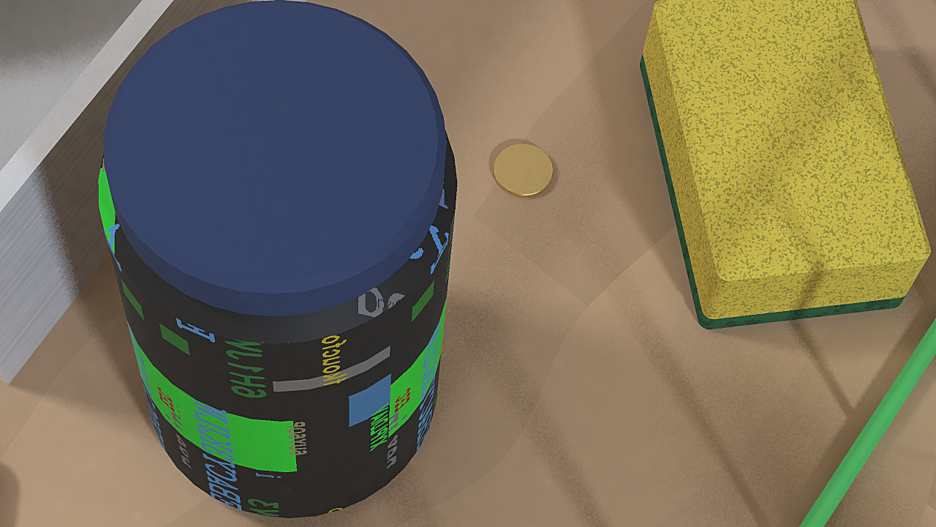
Measured in 3D, the distance from the coin @ (523, 170) to the sponge @ (780, 160) is 8 cm.
Measured in 3D, the distance from the surface at (151, 39) to the jar @ (282, 251) is 13 cm.
Measured in 3D, the distance from the surface at (808, 42) to the surface at (330, 145) is 20 cm.
Measured in 3D, the distance from the surface at (43, 113) to the surface at (678, 132) is 19 cm.
Measured in 3D, the distance from the surface at (273, 500) to the surface at (166, 48) is 14 cm.
The sponge @ (780, 160) lies at roughly 53 cm from the camera.
